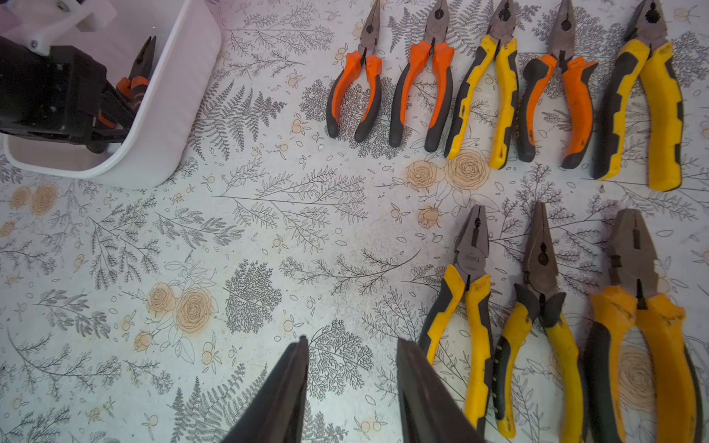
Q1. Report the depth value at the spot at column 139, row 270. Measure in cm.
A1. Approximately 26.3 cm.

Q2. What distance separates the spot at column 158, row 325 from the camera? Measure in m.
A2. Approximately 0.244 m.

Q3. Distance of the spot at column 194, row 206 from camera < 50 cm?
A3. Yes.

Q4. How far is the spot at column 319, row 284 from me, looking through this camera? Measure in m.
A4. Approximately 0.229 m.

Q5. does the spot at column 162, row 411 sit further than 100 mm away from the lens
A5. Yes.

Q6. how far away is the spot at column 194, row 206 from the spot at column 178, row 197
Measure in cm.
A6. Approximately 2.5 cm.

